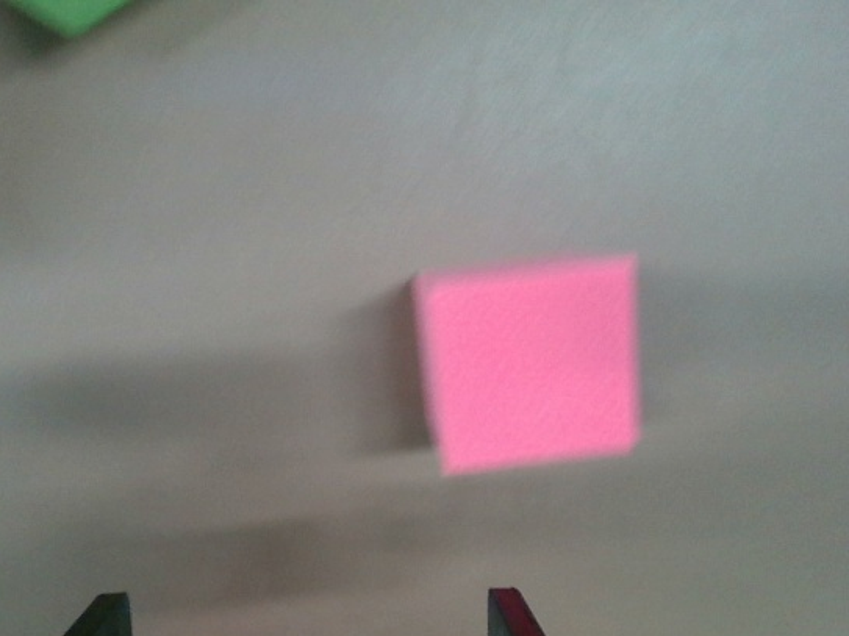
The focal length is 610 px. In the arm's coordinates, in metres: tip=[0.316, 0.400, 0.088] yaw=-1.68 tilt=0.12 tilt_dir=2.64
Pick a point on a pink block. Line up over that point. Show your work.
Pink block: pixel (527, 344)
Spot straight below the gripper: (334, 468)
Error right in the picture ≈ 0.064 m
Error up in the picture ≈ 0.062 m
Picture right, in the arm's axes = (cos(yaw), sin(yaw)) = (cos(-1.68), sin(-1.68)) = (-0.109, -0.994)
Picture up, in the arm's axes = (-sin(yaw), cos(yaw)) = (0.994, -0.109)
Move = error right · picture right + error up · picture up = 0.064 · (-0.109, -0.994) + 0.062 · (0.994, -0.109) = (0.055, -0.070) m
Target = tip + move = (0.316, 0.400) + (0.055, -0.070) = (0.371, 0.330) m
Length of the move = √(0.055² + (-0.070)²) = 0.089 m
Lined up already (within 0.02 m)? 0.089 ≥ 0.02, so no
